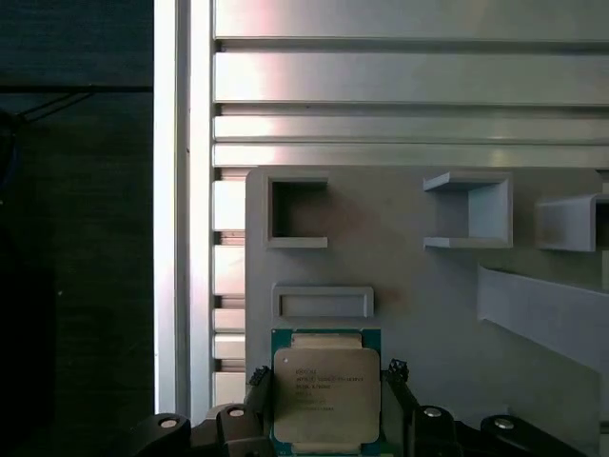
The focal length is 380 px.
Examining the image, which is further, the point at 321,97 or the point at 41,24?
the point at 41,24

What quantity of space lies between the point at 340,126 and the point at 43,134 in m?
1.152

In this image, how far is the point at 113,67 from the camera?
3.477 feet

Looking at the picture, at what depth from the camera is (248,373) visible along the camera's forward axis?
22.8 centimetres

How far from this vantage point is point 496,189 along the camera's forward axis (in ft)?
0.639

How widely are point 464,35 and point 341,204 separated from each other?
0.130 meters

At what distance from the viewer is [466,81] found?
0.761 ft

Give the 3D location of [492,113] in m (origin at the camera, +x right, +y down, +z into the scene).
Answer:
(0.118, -0.075, 0.233)

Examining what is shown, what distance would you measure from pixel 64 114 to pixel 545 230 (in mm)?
1229

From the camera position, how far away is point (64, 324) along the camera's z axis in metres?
1.066

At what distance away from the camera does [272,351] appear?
15.9 cm

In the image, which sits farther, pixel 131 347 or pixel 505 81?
pixel 131 347

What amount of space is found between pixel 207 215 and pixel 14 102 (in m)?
1.100

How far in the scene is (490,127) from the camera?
23.3cm

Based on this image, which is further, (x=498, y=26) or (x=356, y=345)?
(x=498, y=26)

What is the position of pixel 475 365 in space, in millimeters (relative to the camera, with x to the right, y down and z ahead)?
(105, 80, 228)

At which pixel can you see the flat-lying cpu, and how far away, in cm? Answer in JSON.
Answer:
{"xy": [325, 405], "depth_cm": 15.2}

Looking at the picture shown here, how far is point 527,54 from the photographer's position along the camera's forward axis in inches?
9.11
